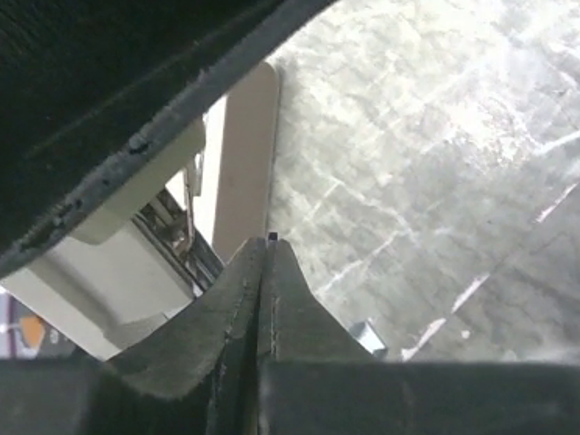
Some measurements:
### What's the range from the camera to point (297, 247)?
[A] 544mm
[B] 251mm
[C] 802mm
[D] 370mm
B

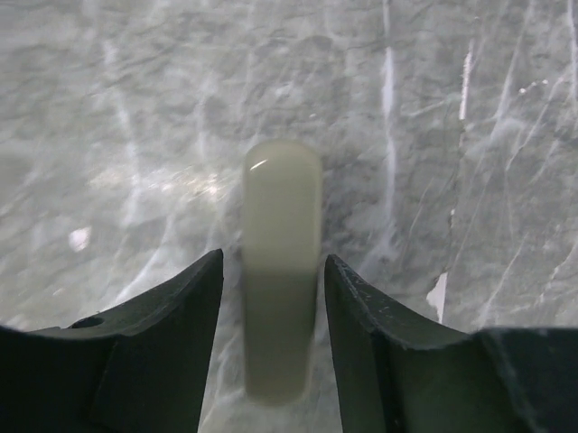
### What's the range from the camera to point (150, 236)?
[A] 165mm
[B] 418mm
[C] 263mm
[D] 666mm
A

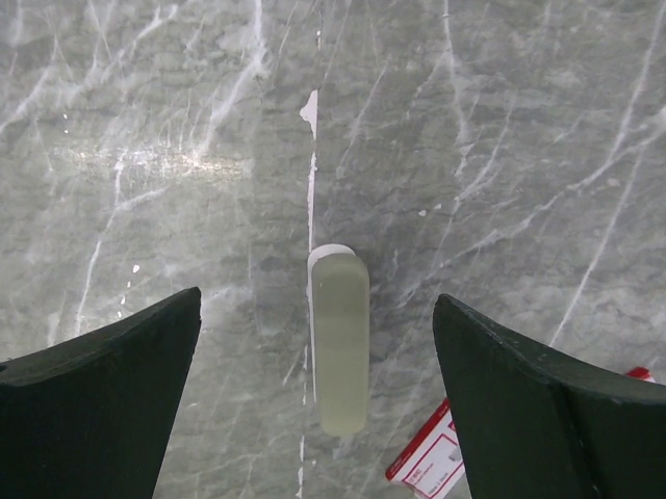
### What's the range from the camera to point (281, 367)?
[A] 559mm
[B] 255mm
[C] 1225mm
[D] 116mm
B

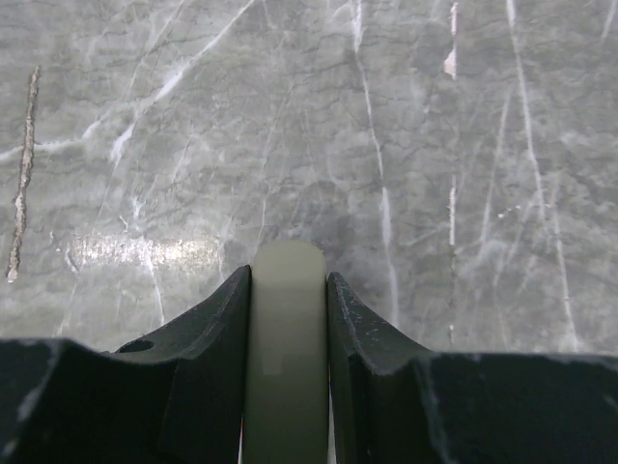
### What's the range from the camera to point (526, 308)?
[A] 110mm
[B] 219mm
B

